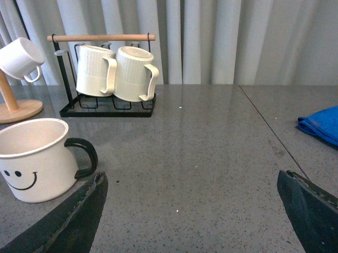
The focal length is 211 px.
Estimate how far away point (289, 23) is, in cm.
63.4
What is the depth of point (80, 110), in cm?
53.7
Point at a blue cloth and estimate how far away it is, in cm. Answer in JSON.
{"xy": [323, 127], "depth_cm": 40.5}
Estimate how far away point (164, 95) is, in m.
0.624
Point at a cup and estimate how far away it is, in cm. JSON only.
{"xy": [31, 164], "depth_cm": 25.0}
